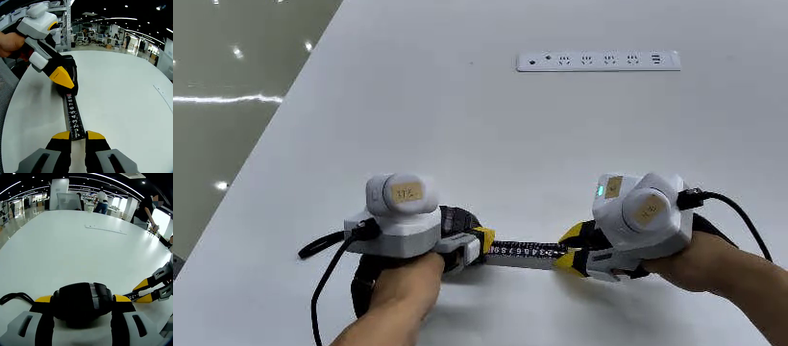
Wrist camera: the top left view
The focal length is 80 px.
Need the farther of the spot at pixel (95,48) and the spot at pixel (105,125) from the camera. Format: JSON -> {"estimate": "spot at pixel (95,48)"}
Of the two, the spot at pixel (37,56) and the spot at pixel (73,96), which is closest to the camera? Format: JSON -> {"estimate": "spot at pixel (37,56)"}
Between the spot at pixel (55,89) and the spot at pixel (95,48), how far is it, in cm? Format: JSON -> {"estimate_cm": 378.4}
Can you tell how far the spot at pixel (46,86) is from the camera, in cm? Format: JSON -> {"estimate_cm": 20.6}
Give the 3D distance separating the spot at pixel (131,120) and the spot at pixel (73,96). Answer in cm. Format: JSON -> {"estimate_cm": 14.5}
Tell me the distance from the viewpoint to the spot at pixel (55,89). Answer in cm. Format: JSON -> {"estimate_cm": 20.0}
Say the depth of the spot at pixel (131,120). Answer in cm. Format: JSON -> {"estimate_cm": 15.0}
